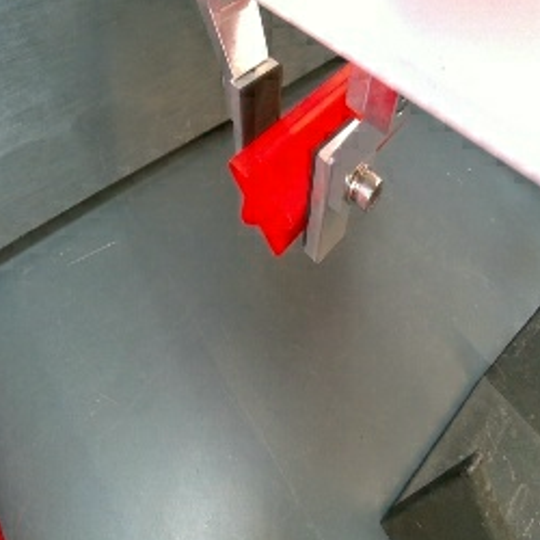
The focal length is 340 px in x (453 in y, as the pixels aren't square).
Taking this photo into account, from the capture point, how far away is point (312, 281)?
0.20 metres

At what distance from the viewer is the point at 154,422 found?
0.16 m

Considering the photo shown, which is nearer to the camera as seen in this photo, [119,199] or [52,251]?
[52,251]

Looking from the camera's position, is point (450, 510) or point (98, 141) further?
point (98, 141)

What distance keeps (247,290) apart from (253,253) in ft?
0.07

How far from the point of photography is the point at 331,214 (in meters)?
0.13

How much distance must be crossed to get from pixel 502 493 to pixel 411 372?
0.05m

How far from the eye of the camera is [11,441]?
0.15 m

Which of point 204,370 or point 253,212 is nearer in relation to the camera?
point 253,212

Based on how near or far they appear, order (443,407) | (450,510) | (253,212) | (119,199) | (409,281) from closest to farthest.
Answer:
(450,510)
(253,212)
(443,407)
(409,281)
(119,199)

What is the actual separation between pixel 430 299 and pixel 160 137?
0.626ft

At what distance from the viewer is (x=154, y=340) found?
180 mm

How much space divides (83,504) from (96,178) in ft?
0.47

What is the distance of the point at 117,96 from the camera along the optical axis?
0.715 ft

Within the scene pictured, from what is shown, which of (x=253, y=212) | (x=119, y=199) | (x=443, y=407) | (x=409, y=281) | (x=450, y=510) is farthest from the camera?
(x=119, y=199)

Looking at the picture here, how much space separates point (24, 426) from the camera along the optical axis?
0.520 ft

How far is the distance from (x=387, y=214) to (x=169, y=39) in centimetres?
17.2

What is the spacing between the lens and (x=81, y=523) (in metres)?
0.14

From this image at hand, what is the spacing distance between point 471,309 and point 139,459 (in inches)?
7.34

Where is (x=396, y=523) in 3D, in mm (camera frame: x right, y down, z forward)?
(49, 75, 131)

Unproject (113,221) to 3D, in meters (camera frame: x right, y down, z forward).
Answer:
(-0.102, -0.024, 0.217)

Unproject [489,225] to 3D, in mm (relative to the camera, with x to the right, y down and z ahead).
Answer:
(144, -22, 223)

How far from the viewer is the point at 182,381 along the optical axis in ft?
0.56
